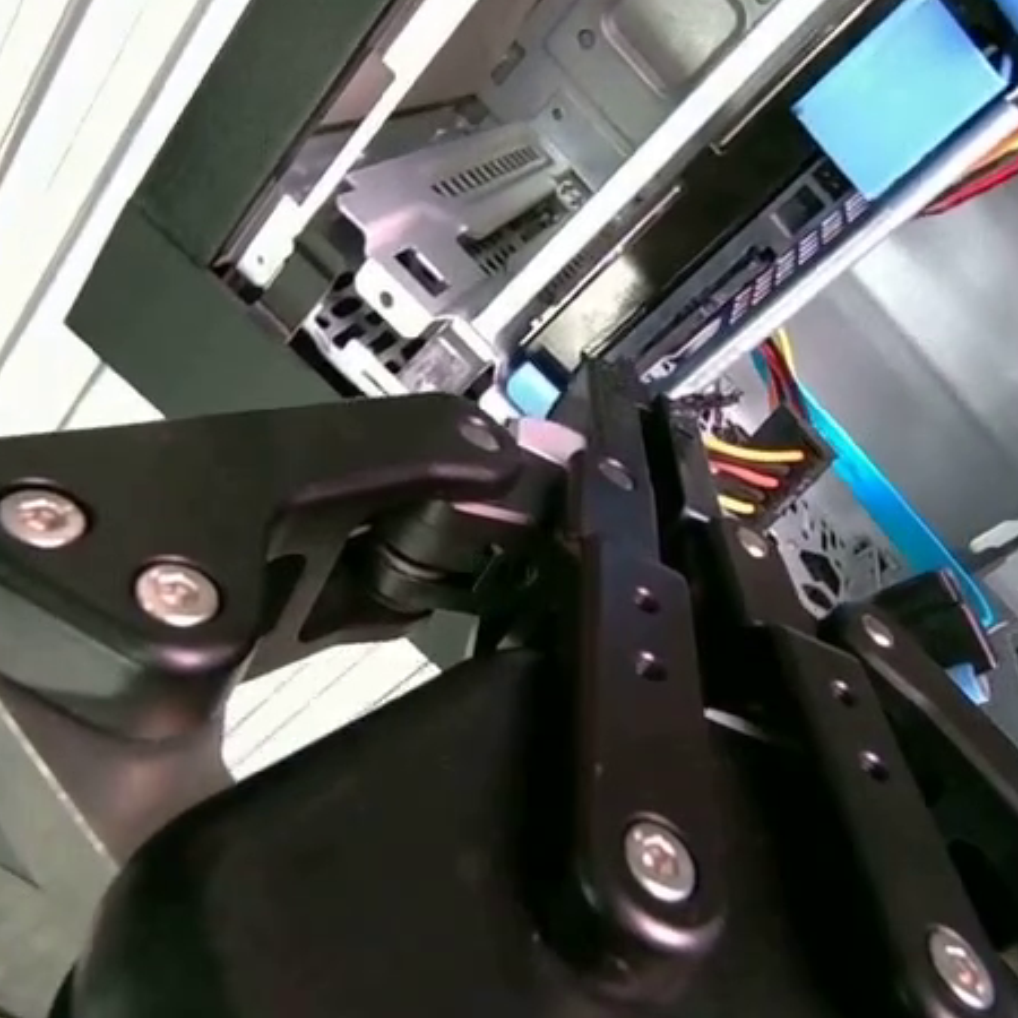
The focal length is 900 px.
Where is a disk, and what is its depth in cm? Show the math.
Location: (903, 100)
Endpoints: (856, 46), (939, 142)
Apparent size = √((939 - 856)² + (142 - 46)²) = 127 px
Actual size ≈ 2.1 cm
Depth = focal length × actual size / apparent size = 900 × 2.1 / 127 = 14.9 cm
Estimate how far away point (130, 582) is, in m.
0.070
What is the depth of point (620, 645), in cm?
8.5
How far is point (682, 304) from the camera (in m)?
0.172
